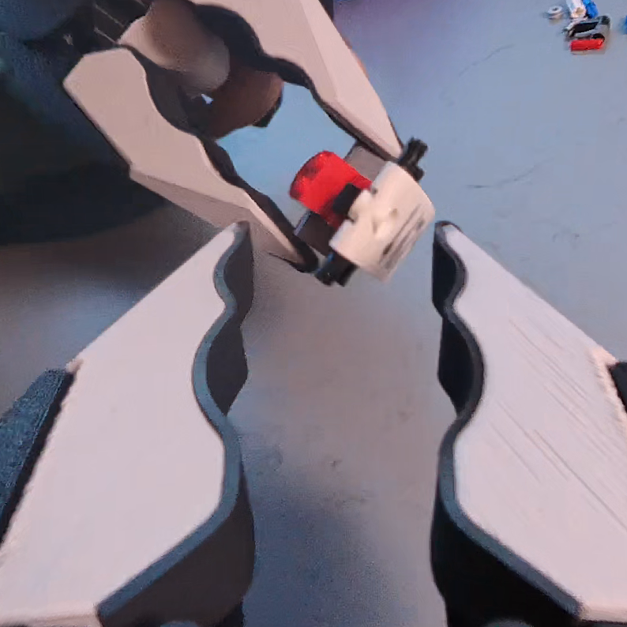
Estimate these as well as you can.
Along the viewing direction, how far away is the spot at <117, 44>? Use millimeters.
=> ~215 millimeters
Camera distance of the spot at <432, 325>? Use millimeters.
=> ~239 millimeters
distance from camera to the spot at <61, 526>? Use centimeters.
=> ~7 centimeters
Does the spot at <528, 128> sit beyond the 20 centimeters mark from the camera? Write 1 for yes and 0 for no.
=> 1
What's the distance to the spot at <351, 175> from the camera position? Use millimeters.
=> ~170 millimeters
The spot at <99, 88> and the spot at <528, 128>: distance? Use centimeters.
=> ~19 centimeters
